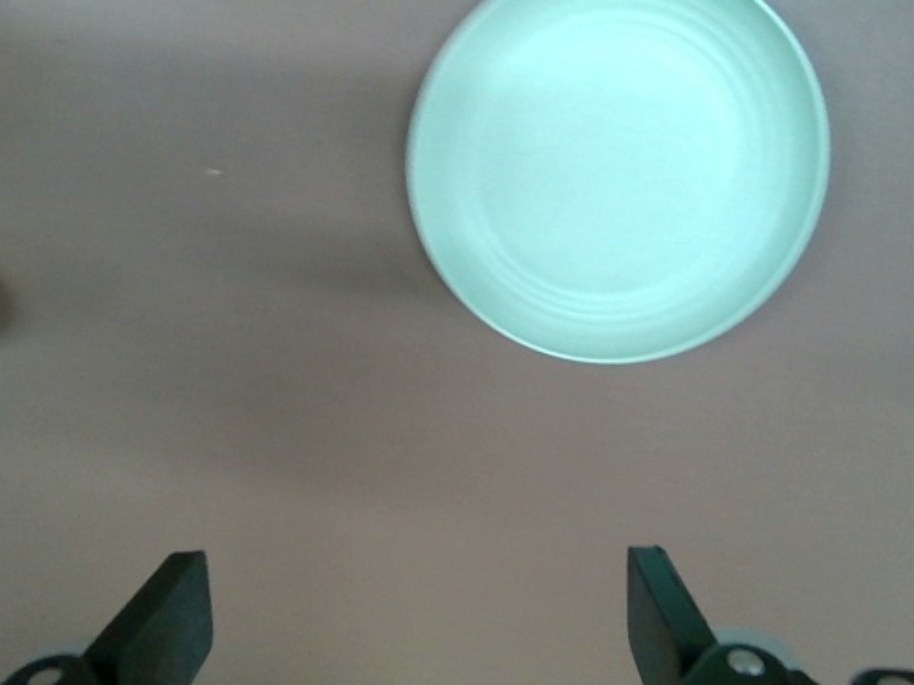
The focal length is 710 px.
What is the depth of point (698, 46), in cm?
37.7
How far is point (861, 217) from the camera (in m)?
0.400
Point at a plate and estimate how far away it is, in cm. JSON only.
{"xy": [618, 163], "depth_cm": 40.4}
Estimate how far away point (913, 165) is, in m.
0.388
